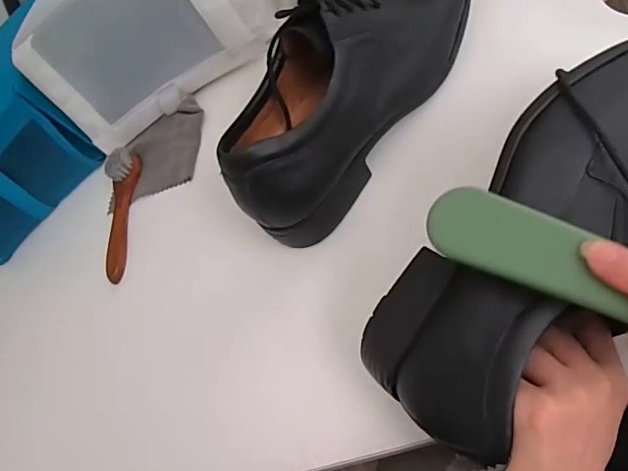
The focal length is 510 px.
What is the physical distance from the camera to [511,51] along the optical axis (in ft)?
1.26

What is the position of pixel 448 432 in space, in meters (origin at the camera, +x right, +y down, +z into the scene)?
(0.063, 0.095, 0.228)

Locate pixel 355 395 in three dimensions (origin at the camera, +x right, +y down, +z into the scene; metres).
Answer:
(0.025, 0.102, 0.320)

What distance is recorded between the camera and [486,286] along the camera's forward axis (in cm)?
23.0

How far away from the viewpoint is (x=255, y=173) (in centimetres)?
32.9

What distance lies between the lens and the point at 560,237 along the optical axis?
0.638 ft

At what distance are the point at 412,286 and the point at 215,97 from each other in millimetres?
359

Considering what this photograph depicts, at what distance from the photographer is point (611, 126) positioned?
0.23m

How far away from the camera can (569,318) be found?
0.841 feet

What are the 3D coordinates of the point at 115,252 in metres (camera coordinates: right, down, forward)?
(-0.202, 0.008, 0.485)

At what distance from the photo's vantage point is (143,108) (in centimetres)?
52.7

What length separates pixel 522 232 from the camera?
0.665 feet

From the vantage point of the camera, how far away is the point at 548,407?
199 mm
